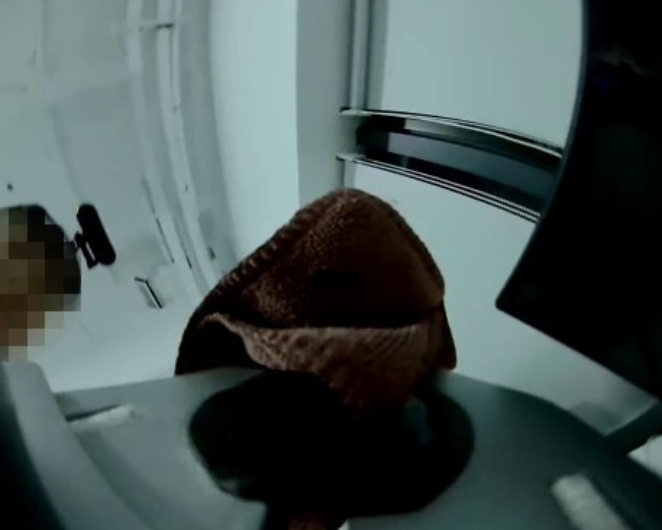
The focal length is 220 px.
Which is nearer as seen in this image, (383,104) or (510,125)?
(510,125)

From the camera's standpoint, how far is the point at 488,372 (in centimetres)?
53.8

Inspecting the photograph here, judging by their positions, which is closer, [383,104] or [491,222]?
[491,222]

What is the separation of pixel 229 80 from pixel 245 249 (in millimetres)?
1008

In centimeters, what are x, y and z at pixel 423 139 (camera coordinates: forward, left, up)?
(50.4, -25.2, 33.6)

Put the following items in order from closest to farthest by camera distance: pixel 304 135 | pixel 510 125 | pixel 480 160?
pixel 510 125 → pixel 480 160 → pixel 304 135

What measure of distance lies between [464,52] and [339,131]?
1.337 feet

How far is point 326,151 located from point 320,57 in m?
0.275

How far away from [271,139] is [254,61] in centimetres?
30.8

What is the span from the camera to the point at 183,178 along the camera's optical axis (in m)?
1.213

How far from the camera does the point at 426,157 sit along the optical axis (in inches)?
20.52

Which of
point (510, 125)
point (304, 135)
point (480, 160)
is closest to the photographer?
point (510, 125)

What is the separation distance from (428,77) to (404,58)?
9.0 cm

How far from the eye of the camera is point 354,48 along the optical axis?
445mm

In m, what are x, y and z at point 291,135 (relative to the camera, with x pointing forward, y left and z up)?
(0.548, 0.113, 0.364)

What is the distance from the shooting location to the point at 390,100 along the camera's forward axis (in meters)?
0.488

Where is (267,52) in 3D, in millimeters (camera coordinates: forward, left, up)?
(481, 205, 650)

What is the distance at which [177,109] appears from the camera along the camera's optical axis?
95.5 cm

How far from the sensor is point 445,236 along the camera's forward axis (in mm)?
504

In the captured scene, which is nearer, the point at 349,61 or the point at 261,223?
the point at 349,61

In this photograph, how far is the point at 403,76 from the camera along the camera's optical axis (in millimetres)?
426

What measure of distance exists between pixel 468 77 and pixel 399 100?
0.193 meters

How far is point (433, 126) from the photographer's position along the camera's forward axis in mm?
483
